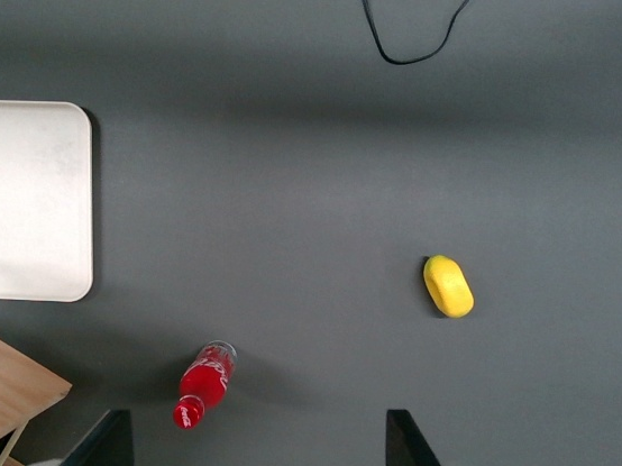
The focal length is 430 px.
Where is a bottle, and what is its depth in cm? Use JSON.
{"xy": [203, 385], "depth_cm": 47.2}
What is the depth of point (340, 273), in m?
0.596
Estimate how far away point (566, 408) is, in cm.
61.0
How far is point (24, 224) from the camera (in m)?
0.597
